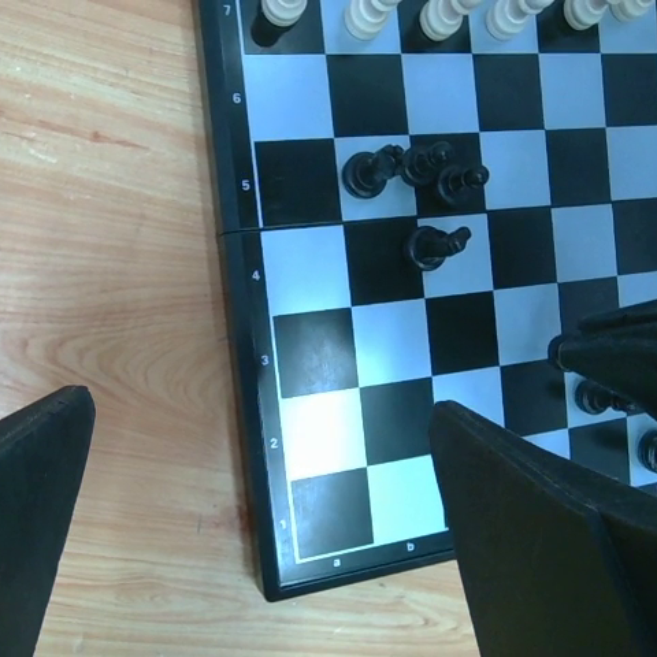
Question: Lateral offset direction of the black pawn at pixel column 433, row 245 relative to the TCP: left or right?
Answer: Right.

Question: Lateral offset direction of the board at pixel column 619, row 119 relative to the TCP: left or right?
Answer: Right.

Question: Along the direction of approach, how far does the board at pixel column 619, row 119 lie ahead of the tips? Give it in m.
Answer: 0.157 m.

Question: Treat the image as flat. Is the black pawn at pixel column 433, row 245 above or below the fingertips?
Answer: Above.

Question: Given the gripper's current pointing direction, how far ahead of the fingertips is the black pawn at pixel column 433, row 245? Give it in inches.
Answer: 3.5 in.

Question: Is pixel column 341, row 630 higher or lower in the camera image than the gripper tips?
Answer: Lower.

